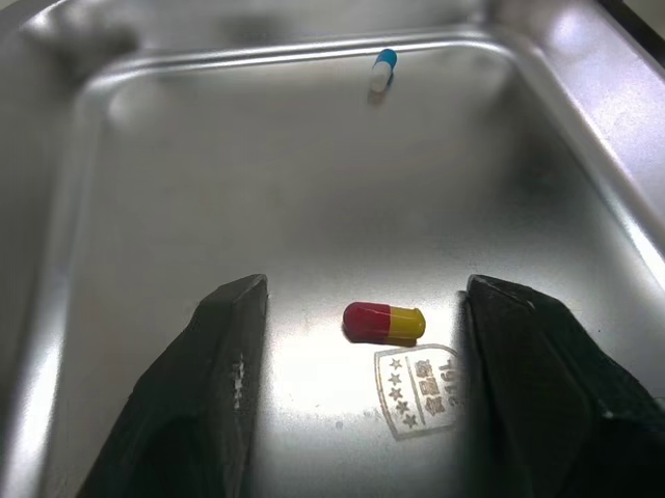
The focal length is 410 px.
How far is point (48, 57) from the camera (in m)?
0.131
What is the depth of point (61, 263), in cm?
11.1
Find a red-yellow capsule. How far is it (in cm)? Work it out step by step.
Location: (386, 321)
Opposite edges: (343, 321), (424, 321)
Span in pixels = 424 - 343 = 81 px
Real span ≈ 1.9 cm
Distance = focal length × real span / span in pixels = 410 × 1.9 / 81 = 9.6 cm
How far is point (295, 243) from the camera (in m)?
0.117
